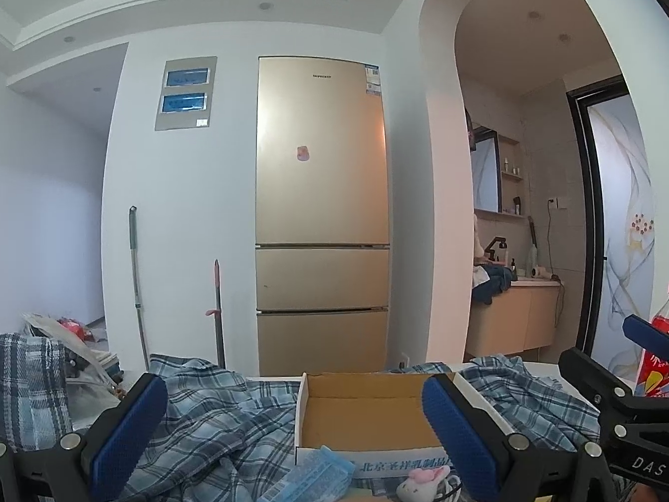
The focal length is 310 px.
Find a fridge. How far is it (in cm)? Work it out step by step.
Position in the image: (322, 162)
Edge pixels: (256, 216), (388, 216)
Span in pixels = 388 − 256 = 132 px
Real span ≈ 51.5 cm
Depth = focal length × real span / span in pixels = 310 × 51.5 / 132 = 120.9 cm
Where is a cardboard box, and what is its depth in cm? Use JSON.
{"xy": [369, 419], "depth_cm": 37.4}
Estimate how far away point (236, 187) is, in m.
1.577
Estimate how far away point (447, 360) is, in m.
1.362
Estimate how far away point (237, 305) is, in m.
1.654
